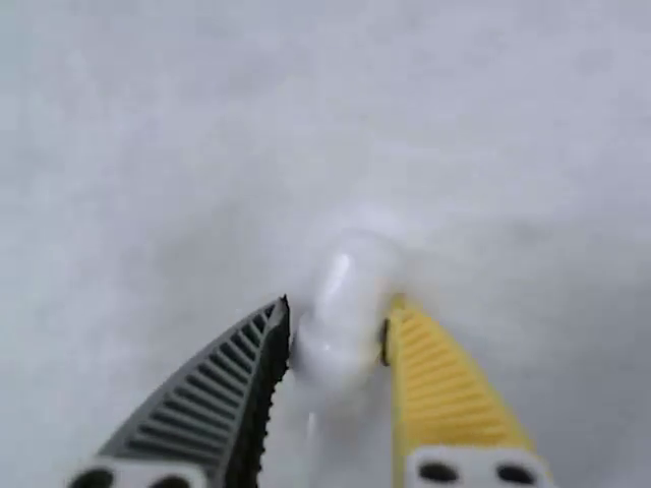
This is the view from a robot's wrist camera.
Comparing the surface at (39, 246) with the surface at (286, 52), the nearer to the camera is the surface at (286, 52).
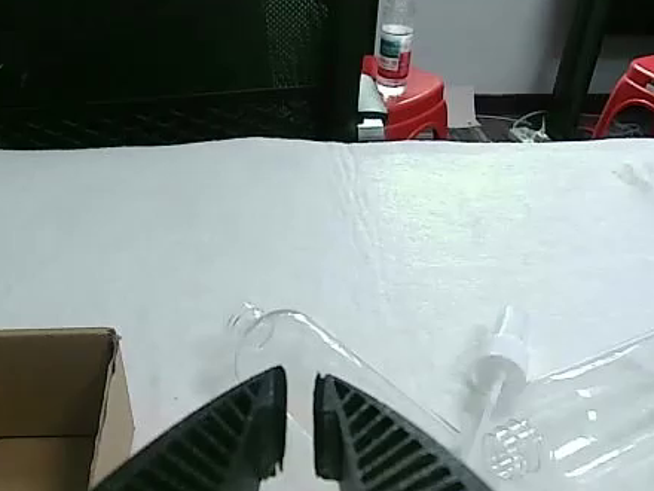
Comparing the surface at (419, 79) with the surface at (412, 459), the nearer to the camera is the surface at (412, 459).
